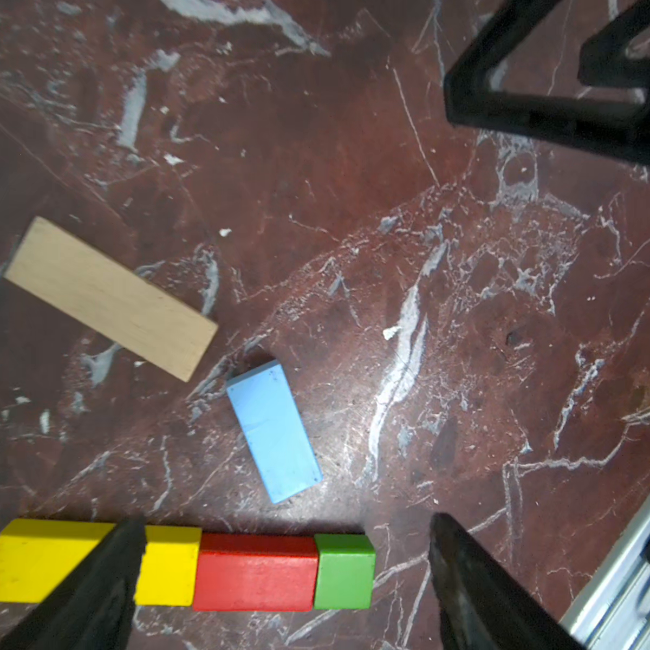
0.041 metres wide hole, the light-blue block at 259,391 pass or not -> yes
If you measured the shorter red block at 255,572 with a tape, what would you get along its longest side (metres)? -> 0.060 metres
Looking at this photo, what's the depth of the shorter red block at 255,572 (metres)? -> 0.182 metres
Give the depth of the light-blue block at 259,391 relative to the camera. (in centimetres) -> 17.7 centimetres
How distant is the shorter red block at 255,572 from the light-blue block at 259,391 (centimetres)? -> 8.6 centimetres
